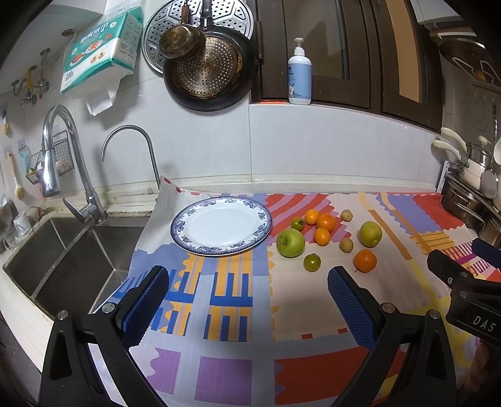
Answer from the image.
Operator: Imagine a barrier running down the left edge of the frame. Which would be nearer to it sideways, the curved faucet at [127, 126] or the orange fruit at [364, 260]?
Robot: The curved faucet.
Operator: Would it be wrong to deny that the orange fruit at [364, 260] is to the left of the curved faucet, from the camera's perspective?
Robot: No.
